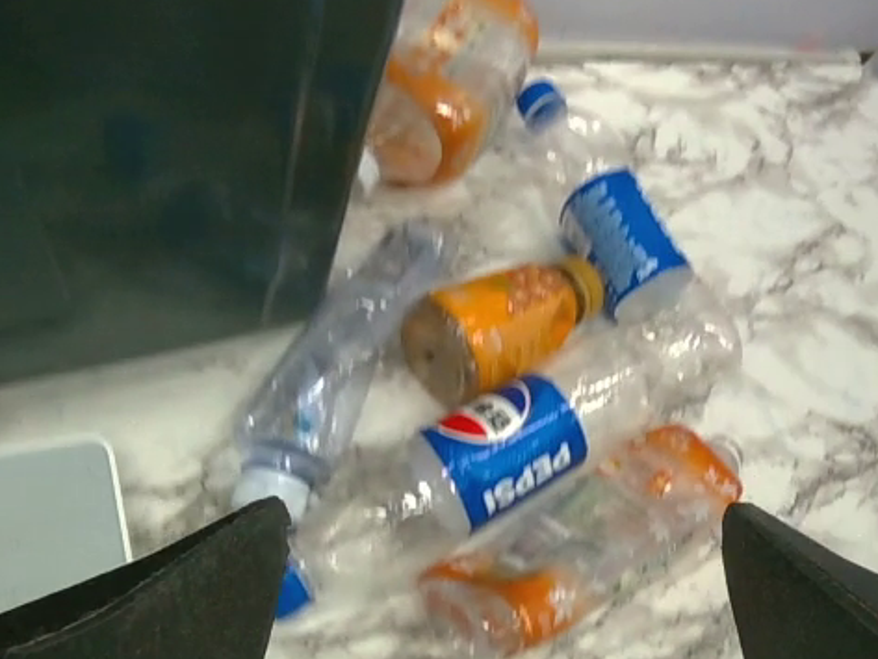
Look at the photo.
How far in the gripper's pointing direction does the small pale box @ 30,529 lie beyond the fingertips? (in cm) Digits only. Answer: 7.7
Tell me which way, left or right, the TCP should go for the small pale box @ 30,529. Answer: left
